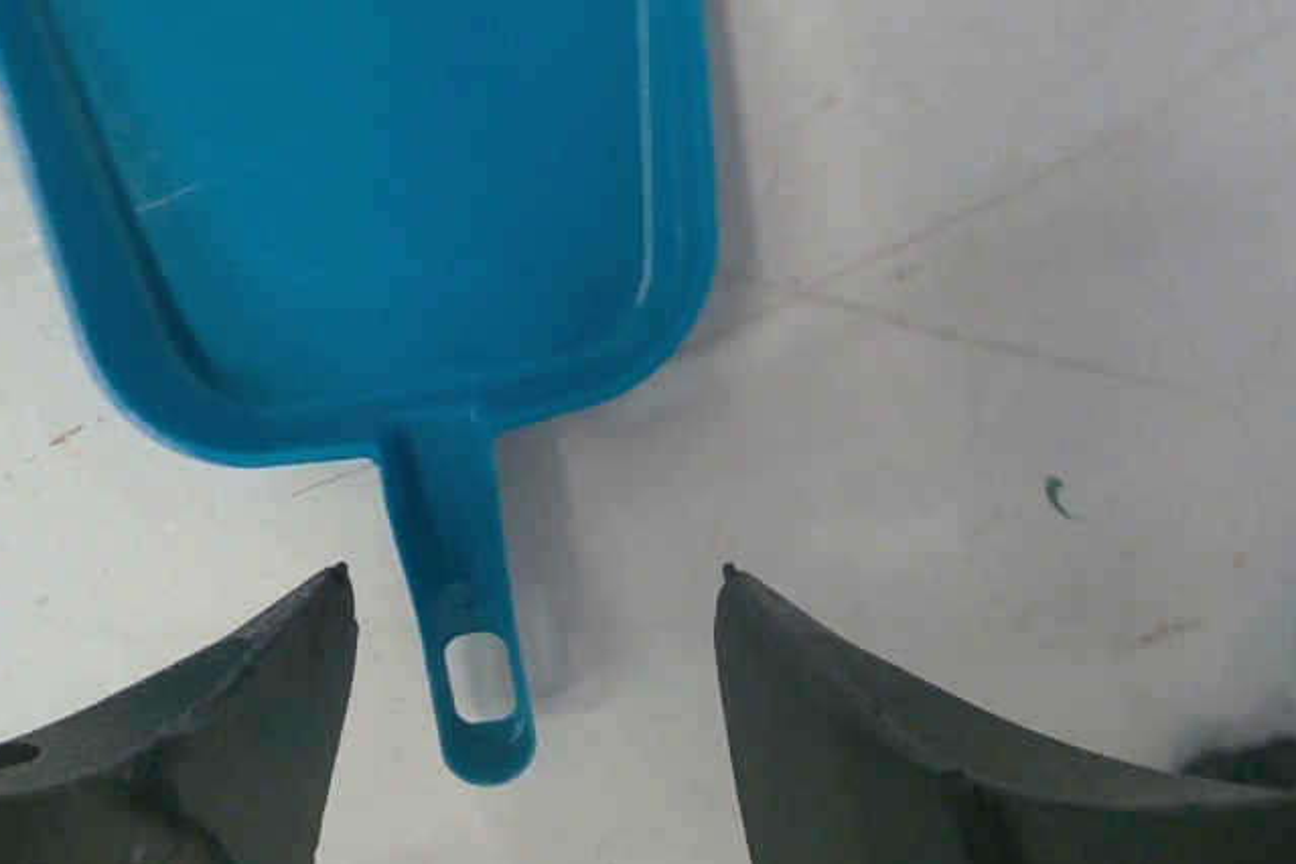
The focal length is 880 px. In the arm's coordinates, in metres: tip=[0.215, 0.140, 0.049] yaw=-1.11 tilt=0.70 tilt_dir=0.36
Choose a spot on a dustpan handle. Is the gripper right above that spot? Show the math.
Dustpan handle: at (437, 451)
Spot straight below the gripper: (518, 529)
Error right in the picture ≈ -0.017 m
Error up in the picture ≈ 0.020 m
Picture right, in the arm's axes = (cos(yaw), sin(yaw)) = (cos(-1.11), sin(-1.11)) = (0.445, -0.896)
Picture up, in the arm's axes = (-sin(yaw), cos(yaw)) = (0.896, 0.445)
Move = error right × picture right + error up × picture up = -0.017 × (0.445, -0.896) + 0.020 × (0.896, 0.445) = (0.010, 0.024) m
Target = tip + move = (0.215, 0.140) + (0.010, 0.024) = (0.225, 0.164) m
Distance to move = √(0.010² + 0.024²) = 0.026 m
Lined up (within 0.02 m)? 0.026 ≥ 0.02, so no
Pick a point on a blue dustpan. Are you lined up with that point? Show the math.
Blue dustpan: at (376, 193)
Spot straight below the gripper: (518, 529)
Error right in the picture ≈ -0.028 m
Error up in the picture ≈ 0.069 m
Picture right, in the arm's axes = (cos(yaw), sin(yaw)) = (cos(-1.11), sin(-1.11)) = (0.445, -0.896)
Picture up, in the arm's axes = (-sin(yaw), cos(yaw)) = (0.896, 0.445)
Move = error right × picture right + error up × picture up = -0.028 × (0.445, -0.896) + 0.069 × (0.896, 0.445) = (0.049, 0.056) m
Target = tip + move = (0.215, 0.140) + (0.049, 0.056) = (0.264, 0.196) m
Distance to move = √(0.049² + 0.056²) = 0.074 m
Lined up (within 0.02 m)? 0.074 ≥ 0.02, so no
